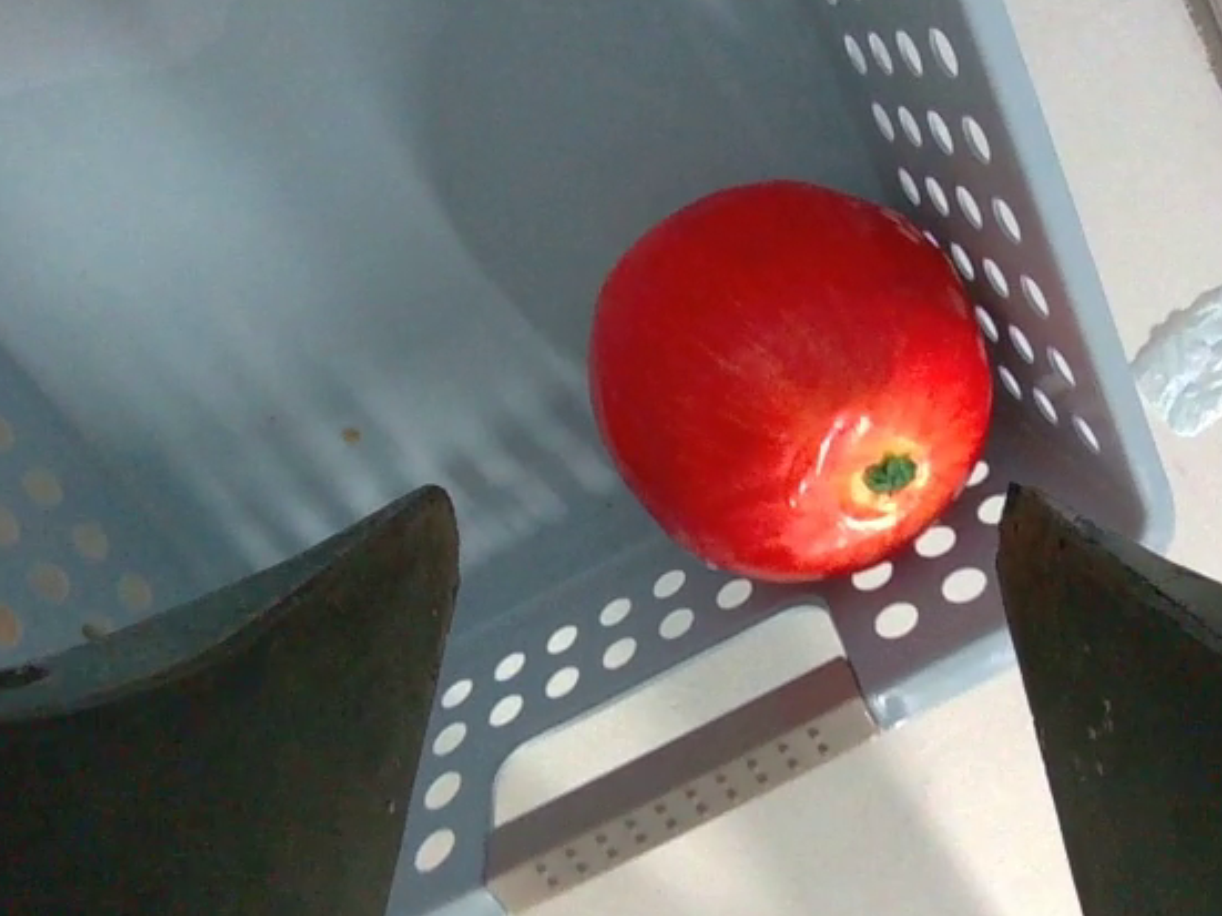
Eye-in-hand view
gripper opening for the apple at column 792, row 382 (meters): 0.075
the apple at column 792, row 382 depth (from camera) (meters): 0.167
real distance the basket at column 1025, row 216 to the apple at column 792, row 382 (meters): 0.047
